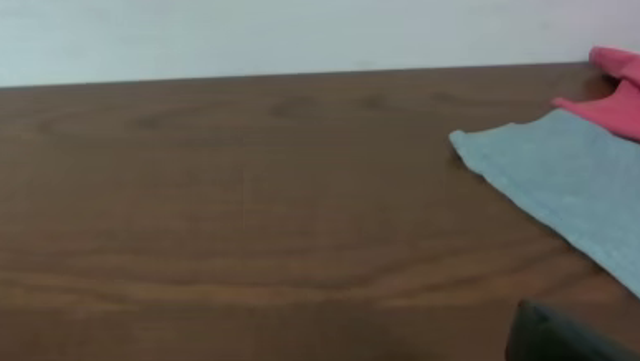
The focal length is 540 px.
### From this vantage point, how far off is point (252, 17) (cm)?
57.1 cm

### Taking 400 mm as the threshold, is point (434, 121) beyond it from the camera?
Yes

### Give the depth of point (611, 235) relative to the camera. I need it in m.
0.381 m

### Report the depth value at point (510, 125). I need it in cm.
50.0 cm

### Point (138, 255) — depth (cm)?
35.1 cm

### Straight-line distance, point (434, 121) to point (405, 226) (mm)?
159 mm

